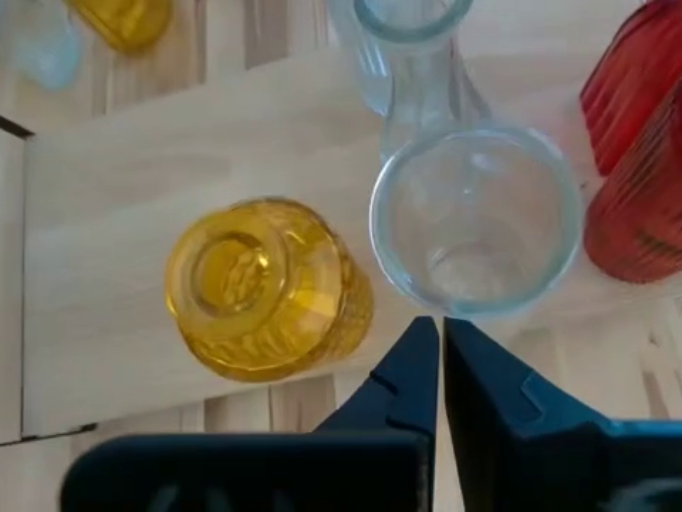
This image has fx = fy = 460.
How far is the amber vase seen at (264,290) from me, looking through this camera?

15.5 cm.

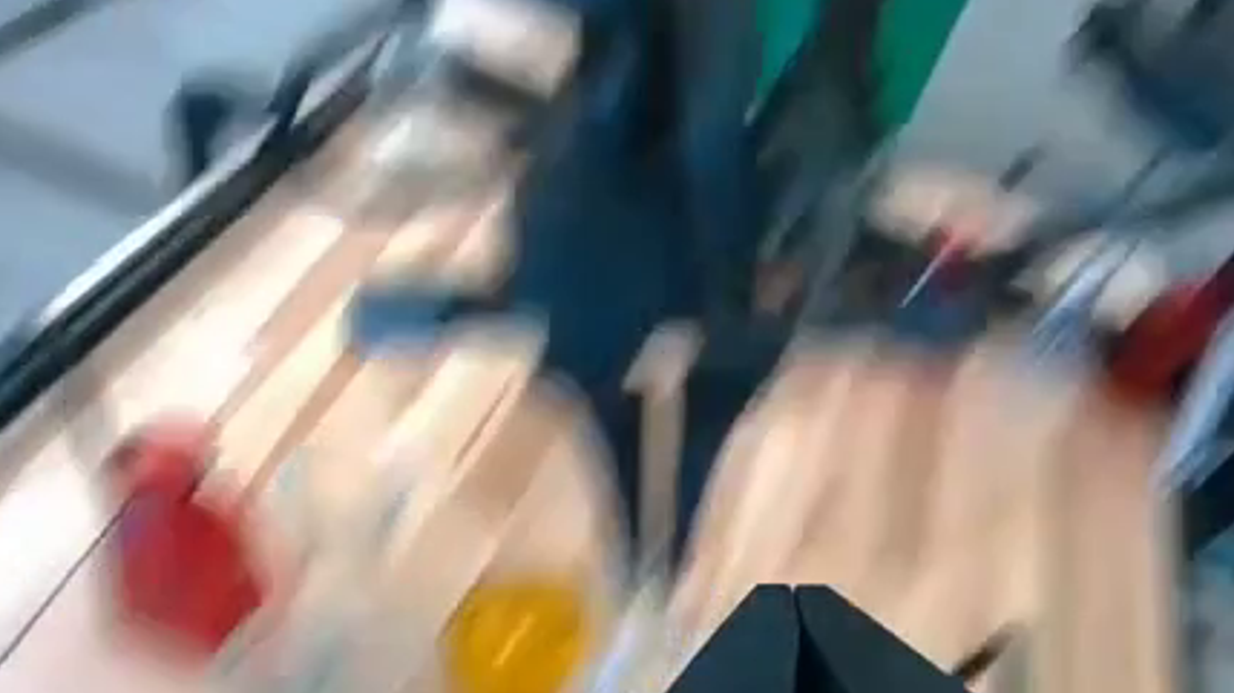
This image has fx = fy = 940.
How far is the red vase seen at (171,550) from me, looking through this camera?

38.7 cm.

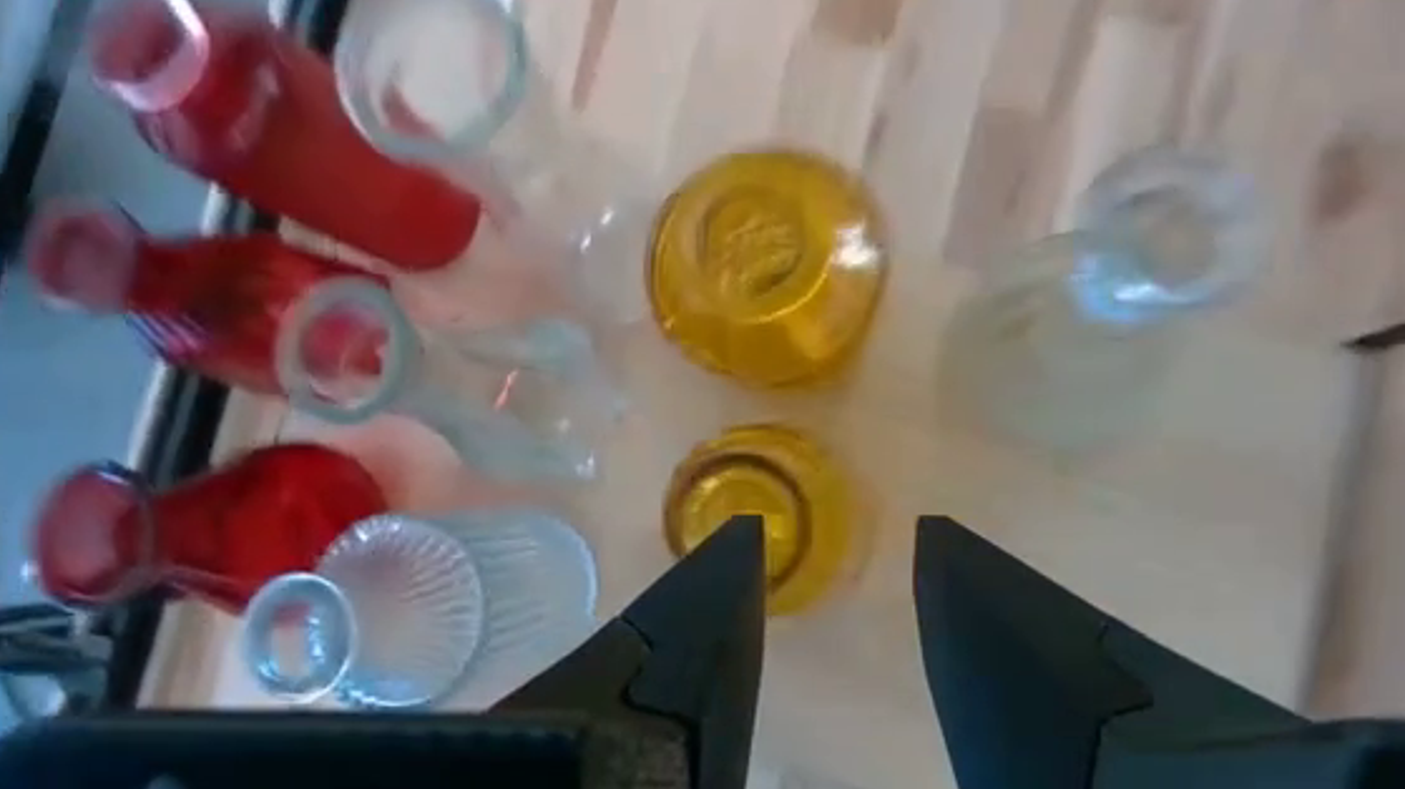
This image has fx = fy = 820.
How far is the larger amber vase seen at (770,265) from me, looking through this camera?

21.8 cm.

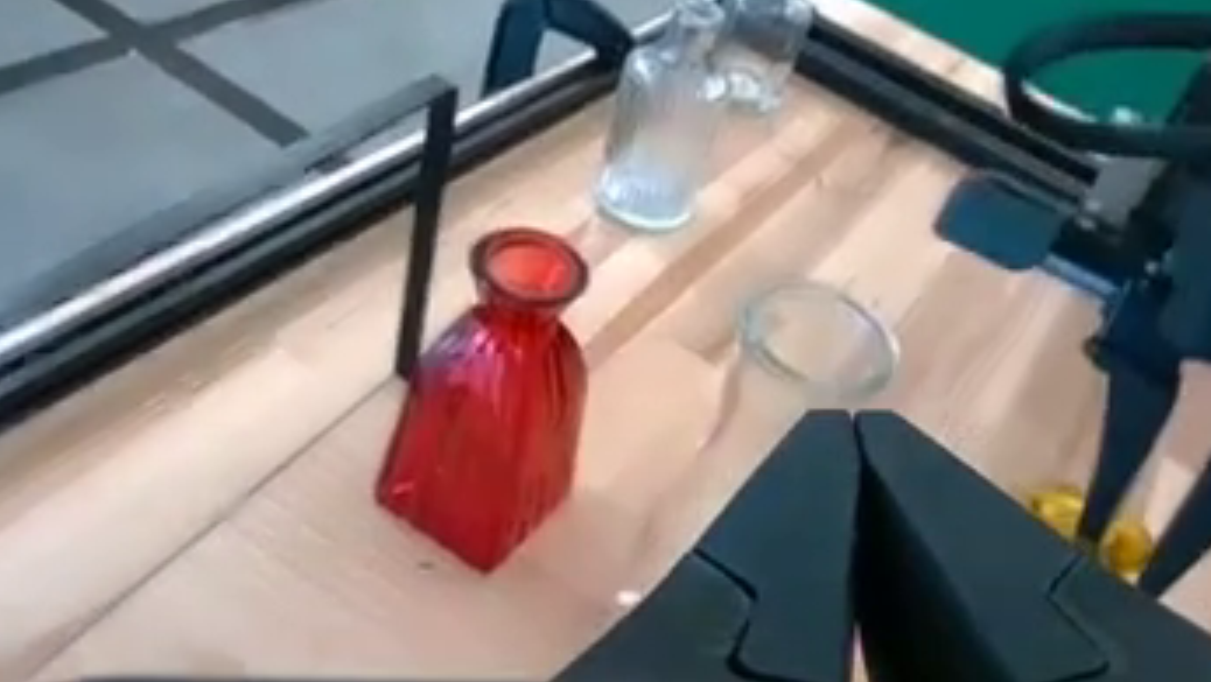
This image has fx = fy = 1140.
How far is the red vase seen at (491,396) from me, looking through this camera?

36.4 cm.

